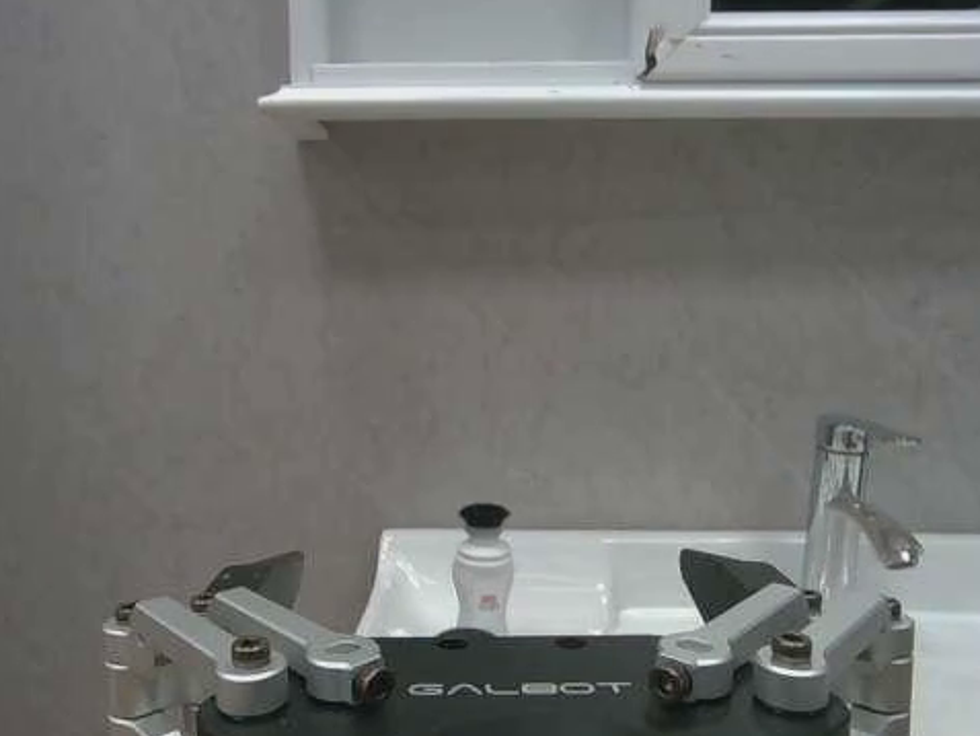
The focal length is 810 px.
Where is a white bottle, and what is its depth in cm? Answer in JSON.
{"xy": [481, 566], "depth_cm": 54.7}
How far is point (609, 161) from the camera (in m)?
0.723
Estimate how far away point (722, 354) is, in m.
0.737
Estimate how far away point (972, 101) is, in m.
0.599
